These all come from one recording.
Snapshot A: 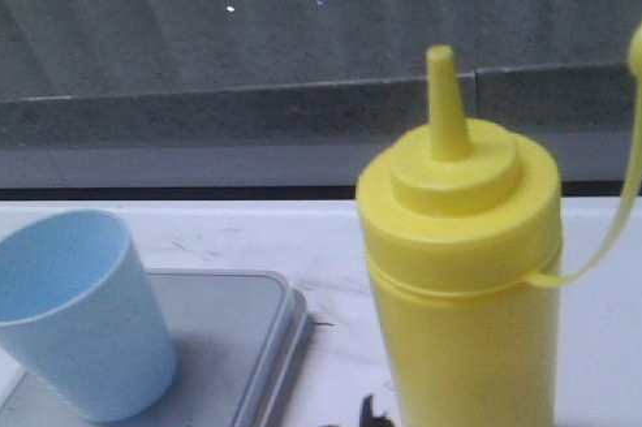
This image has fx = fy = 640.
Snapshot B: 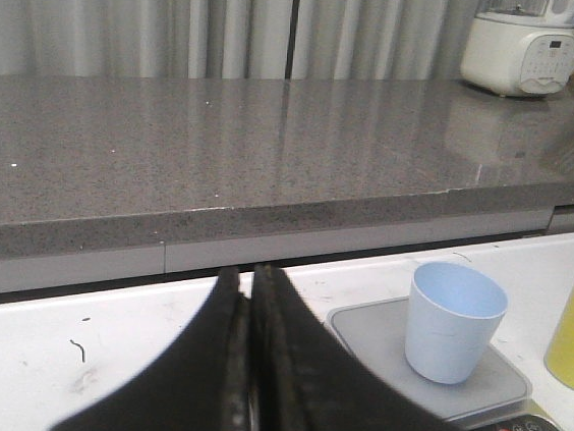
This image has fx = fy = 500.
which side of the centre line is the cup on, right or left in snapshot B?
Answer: right
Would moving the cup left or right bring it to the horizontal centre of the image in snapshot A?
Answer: right
